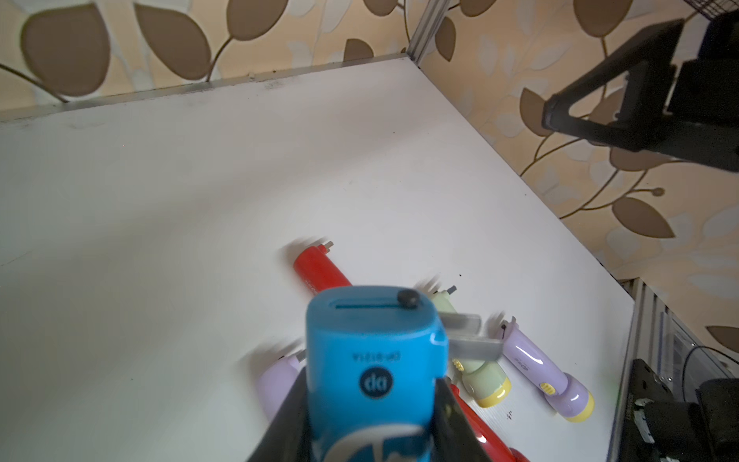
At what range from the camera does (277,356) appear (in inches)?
10.08

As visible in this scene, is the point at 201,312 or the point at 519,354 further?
the point at 519,354

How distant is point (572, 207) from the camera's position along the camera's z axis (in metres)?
0.614

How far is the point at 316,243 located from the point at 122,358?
0.640ft

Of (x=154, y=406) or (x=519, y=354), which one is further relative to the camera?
(x=519, y=354)

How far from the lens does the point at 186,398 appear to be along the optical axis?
21.8cm

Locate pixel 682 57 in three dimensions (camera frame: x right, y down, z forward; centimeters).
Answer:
(19.8, -10.3, 16.6)

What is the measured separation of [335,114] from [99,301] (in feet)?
1.233

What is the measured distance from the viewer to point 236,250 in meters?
0.289

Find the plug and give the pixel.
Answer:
(481, 349)

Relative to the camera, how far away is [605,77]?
0.171 m

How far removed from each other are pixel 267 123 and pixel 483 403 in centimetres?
43.9

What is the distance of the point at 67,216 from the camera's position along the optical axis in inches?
9.78

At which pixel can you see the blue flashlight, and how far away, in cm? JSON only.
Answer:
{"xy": [374, 355], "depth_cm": 6.6}

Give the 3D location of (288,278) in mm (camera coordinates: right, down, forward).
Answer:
(-91, 50, 296)

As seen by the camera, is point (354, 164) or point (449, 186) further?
point (449, 186)

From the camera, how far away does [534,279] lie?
443 mm

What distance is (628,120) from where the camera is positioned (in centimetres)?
18.5

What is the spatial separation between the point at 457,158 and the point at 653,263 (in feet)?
1.542
